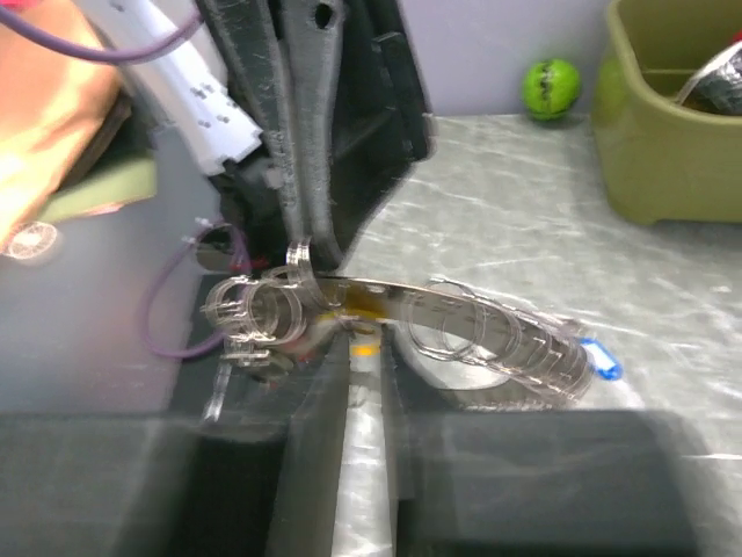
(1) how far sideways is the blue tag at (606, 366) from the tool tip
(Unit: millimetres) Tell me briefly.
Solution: 230mm to the right, approximately.
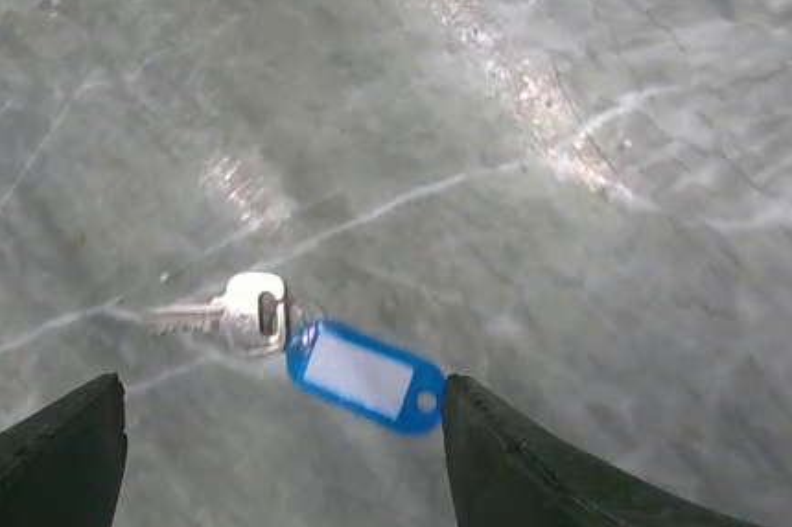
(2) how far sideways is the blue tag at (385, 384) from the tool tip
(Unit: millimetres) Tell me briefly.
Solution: 27mm to the right, approximately.
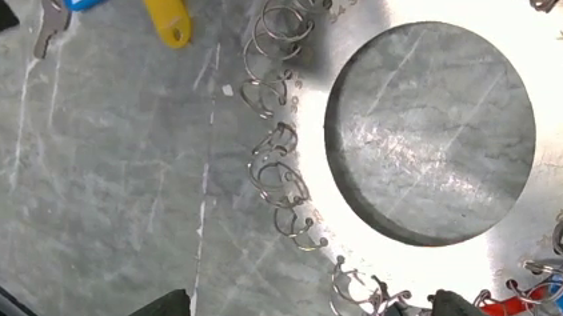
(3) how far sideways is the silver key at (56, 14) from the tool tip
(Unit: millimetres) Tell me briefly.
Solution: 156mm to the left, approximately.
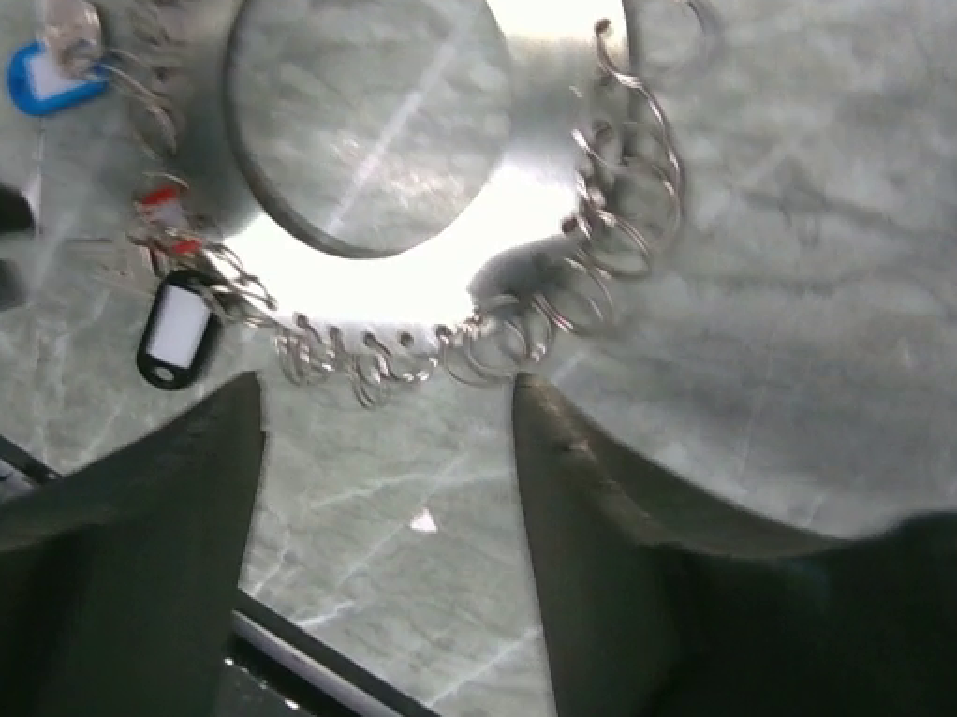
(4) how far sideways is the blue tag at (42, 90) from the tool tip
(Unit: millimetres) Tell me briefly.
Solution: 119mm to the left, approximately.
